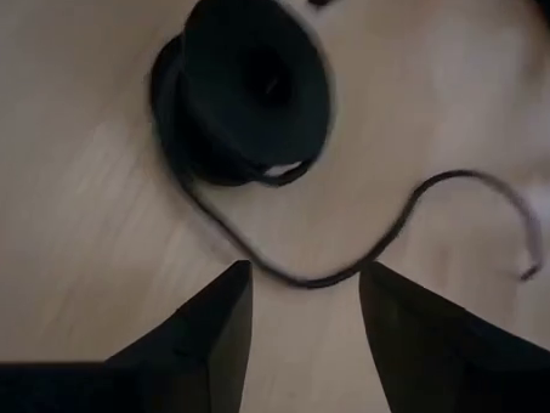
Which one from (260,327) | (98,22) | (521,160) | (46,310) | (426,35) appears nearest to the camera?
(46,310)

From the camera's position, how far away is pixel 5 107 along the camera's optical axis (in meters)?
0.123

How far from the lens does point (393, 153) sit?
0.755 feet

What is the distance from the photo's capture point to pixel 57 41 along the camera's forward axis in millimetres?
134

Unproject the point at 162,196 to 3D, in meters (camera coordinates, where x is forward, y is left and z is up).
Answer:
(0.148, 0.043, 0.004)

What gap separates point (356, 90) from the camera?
0.716ft

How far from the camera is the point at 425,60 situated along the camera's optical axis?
261 mm

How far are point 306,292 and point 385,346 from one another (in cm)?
9.6

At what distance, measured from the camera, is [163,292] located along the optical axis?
144 millimetres

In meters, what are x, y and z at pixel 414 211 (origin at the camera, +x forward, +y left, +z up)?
(0.234, -0.083, -0.003)

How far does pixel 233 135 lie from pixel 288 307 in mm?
82

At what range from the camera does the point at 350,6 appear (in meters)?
0.224

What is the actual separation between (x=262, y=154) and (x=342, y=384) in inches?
4.68

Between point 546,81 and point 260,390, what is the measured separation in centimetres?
38.9

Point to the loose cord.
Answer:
(347, 272)

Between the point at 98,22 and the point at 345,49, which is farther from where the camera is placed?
the point at 345,49

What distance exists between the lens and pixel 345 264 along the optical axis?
0.197m

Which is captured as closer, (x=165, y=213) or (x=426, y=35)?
(x=165, y=213)
